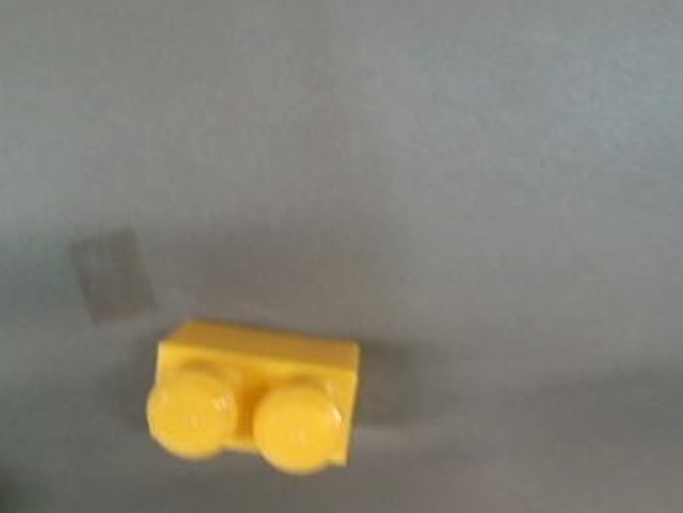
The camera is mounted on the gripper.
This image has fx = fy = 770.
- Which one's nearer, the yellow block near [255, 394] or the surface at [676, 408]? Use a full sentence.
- Out of the yellow block near [255, 394] and the surface at [676, 408], closest to the camera is the yellow block near [255, 394].
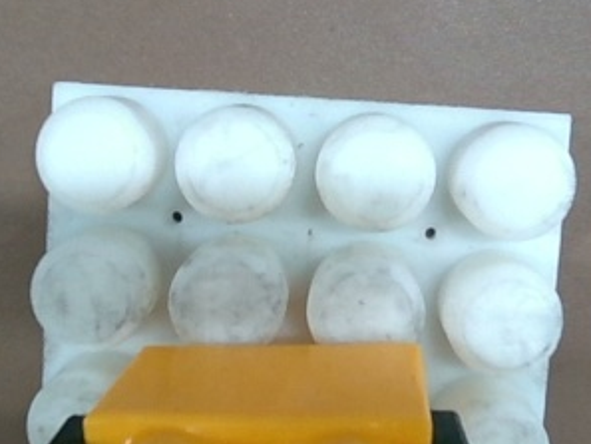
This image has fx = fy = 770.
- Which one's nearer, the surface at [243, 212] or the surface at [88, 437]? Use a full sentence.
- Out of the surface at [243, 212] and the surface at [88, 437], closest to the camera is the surface at [88, 437].
